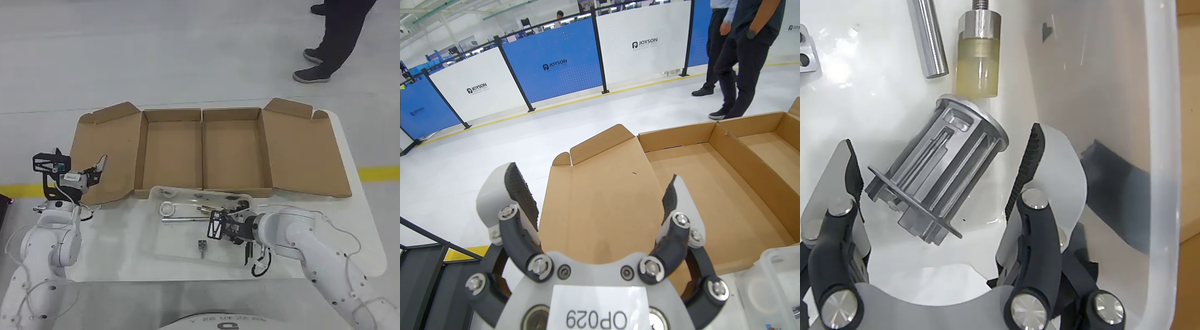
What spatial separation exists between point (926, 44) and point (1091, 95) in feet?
0.292

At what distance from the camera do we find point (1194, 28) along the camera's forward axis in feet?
0.796

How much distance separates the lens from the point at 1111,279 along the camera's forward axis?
12.1cm

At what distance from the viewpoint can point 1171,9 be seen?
8.5 centimetres

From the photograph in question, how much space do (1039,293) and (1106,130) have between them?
69 millimetres

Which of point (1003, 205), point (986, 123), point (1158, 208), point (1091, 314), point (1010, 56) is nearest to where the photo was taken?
point (1091, 314)

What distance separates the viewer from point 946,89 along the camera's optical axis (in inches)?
5.76

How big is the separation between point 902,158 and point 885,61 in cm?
5.7

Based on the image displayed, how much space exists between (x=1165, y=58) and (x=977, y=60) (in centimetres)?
8.5

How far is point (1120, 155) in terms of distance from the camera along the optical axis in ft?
0.350

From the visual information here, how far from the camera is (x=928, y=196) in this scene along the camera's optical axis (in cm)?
11.9

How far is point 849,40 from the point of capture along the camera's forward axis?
0.391 ft

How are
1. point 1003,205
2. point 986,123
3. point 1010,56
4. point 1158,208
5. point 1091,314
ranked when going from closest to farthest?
point 1091,314 → point 1158,208 → point 986,123 → point 1010,56 → point 1003,205

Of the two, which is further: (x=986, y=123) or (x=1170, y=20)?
(x=986, y=123)

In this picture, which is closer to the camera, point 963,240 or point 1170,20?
point 1170,20

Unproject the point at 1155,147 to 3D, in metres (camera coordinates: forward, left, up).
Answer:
(0.096, -0.051, 0.006)

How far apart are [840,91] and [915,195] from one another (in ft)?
0.230

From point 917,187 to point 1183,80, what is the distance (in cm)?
25.0

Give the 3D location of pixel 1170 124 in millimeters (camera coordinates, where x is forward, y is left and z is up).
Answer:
(94, -55, 13)

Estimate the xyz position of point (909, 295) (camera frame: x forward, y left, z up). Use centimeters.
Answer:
(16.1, 5.8, -8.3)

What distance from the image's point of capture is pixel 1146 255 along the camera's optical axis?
10.5 centimetres

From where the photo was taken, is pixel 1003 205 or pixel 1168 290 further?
pixel 1003 205

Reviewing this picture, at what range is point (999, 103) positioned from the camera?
0.161 m
